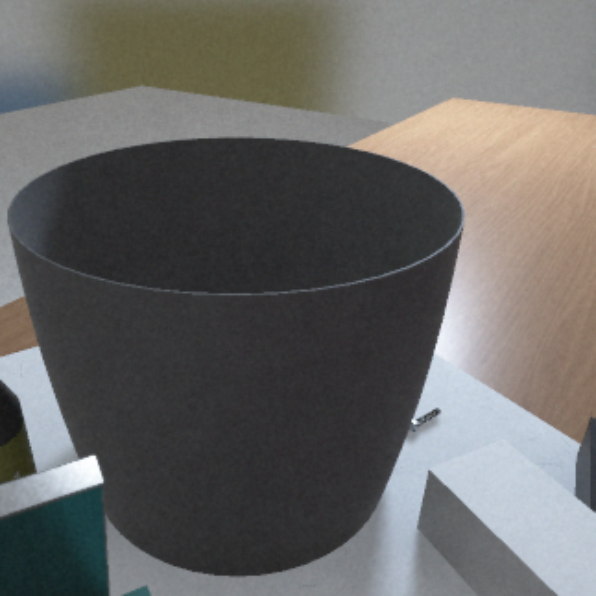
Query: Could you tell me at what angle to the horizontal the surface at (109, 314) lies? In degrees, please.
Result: 89
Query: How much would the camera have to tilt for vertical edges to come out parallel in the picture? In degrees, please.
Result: 29
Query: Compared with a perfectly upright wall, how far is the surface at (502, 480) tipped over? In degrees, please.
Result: 90
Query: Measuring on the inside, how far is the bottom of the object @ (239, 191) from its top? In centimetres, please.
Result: 18
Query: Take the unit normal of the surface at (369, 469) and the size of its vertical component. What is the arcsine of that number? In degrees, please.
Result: 7
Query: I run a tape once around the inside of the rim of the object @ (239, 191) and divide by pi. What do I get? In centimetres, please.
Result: 23
